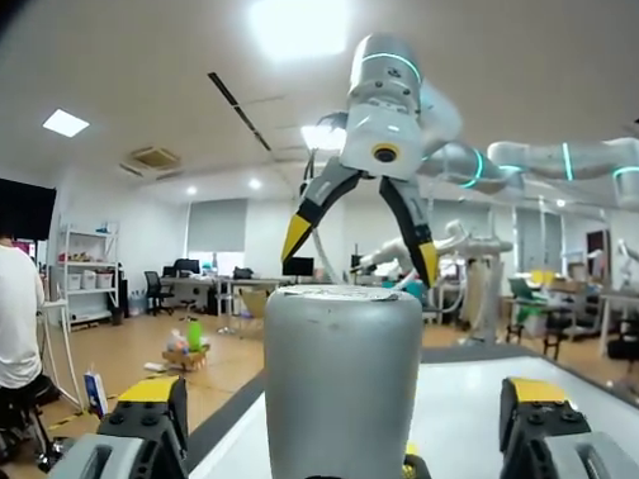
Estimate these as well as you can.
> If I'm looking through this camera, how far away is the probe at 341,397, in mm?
58 mm.
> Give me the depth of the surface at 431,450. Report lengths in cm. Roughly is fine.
21 cm.
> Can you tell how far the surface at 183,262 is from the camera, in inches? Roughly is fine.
202 in.
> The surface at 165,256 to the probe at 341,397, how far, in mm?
5958 mm.
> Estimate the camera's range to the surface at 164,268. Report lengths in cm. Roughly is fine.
498 cm.
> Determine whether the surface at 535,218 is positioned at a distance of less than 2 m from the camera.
No.
